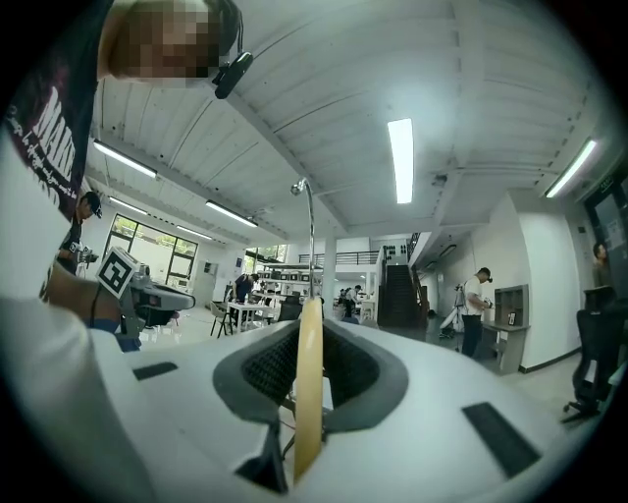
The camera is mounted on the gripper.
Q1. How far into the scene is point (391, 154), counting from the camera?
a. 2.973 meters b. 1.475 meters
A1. b.

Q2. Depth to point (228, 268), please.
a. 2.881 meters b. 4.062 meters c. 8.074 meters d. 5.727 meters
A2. d.

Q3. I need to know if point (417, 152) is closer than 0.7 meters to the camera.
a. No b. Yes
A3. a.

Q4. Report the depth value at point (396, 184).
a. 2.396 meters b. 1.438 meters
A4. b.

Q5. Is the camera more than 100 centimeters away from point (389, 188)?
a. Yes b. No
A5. a.

